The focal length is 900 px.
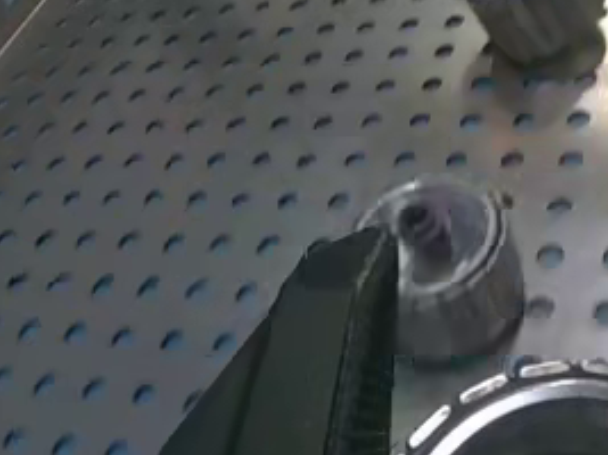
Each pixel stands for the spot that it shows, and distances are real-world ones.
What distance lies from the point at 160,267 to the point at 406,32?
0.105 meters

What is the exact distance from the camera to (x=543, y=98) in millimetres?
234

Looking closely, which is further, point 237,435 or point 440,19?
point 440,19

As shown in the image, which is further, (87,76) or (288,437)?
(87,76)

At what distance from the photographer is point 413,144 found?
0.241m

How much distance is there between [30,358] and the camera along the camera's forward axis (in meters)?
0.241

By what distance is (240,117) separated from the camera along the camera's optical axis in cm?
27.6

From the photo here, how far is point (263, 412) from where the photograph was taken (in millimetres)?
73

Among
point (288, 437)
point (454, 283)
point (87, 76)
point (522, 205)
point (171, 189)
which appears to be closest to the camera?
point (288, 437)

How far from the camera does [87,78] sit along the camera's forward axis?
0.323 m

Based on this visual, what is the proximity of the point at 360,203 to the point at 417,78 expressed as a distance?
0.049 meters

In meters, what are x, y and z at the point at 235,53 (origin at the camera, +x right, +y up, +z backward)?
(-0.022, 0.058, -0.300)

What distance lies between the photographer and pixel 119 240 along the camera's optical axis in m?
0.259

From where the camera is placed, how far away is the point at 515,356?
0.187m

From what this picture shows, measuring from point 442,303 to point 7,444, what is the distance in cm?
11.5

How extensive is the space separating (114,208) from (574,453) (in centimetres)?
20.5

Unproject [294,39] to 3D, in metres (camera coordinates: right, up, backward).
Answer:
(-0.003, 0.062, -0.293)

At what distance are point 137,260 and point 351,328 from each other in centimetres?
17.5

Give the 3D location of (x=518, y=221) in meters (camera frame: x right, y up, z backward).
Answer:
(0.052, 0.001, -0.210)

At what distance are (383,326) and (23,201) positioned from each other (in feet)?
0.705

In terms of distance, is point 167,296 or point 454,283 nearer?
point 454,283

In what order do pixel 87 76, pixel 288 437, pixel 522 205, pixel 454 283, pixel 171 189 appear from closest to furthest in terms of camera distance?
1. pixel 288 437
2. pixel 454 283
3. pixel 522 205
4. pixel 171 189
5. pixel 87 76

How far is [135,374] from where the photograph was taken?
224mm
